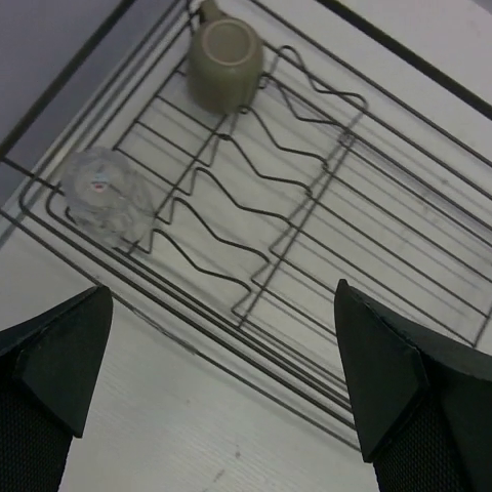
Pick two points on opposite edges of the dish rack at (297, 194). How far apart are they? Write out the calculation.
Actual size ≈ 32.2 cm
Opposite edges: (197, 355), (386, 89)
Apparent size = √((386 − 197)² + (355 − 89)²) = 326 px
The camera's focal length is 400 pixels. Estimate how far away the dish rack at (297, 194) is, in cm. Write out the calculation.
Distance from the camera = focal length × actual size / apparent size = 400 × 32.2 / 326 = 39.5 cm
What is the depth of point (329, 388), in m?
0.353
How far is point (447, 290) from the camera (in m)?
0.380
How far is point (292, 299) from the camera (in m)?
0.360
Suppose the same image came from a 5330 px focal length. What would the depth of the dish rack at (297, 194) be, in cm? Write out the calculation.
Distance from the camera = focal length × actual size / apparent size = 5330 × 32.2 / 326 = 526.5 cm
